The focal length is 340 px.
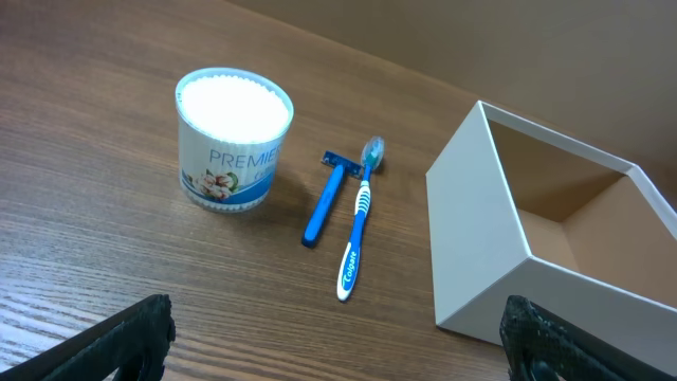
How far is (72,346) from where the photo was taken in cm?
6.4

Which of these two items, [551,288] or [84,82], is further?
[84,82]

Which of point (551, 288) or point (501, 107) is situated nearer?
point (551, 288)

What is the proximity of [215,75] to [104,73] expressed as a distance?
168 mm

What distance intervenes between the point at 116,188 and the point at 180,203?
4.6 centimetres

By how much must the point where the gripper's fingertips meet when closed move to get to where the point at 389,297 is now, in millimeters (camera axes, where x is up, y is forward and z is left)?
(-50, 175, -41)

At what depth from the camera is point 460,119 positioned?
0.532m

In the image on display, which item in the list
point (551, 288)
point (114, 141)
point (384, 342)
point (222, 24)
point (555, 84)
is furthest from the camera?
point (555, 84)

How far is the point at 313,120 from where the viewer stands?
15.64 inches

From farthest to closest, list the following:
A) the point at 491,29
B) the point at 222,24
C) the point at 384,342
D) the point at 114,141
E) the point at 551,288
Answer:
1. the point at 491,29
2. the point at 222,24
3. the point at 114,141
4. the point at 384,342
5. the point at 551,288

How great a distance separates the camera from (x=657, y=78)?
57.6 centimetres

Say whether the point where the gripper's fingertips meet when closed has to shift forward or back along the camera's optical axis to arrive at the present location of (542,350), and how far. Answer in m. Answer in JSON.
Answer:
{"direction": "back", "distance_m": 0.018}

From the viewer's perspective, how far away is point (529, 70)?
580 mm

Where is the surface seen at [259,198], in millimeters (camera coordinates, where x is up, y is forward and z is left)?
(-6, 283, 66)

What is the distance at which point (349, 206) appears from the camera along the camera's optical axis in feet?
1.059

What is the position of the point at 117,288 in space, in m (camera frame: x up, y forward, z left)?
(-0.060, 0.210, 0.137)

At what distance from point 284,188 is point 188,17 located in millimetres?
323

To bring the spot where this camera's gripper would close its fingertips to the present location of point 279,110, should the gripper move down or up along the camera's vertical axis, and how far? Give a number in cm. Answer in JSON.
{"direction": "up", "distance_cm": 9.3}

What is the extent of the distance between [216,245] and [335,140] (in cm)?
18.7

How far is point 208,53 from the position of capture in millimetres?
422

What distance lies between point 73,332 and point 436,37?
57.6 cm

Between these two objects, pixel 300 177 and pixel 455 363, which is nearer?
pixel 455 363

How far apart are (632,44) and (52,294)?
776mm

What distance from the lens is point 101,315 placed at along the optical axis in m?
0.197

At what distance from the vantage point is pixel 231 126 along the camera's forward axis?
226 mm

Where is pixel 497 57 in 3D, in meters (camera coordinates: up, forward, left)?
(0.223, 0.569, -0.264)

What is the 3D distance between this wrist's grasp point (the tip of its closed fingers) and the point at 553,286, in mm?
169
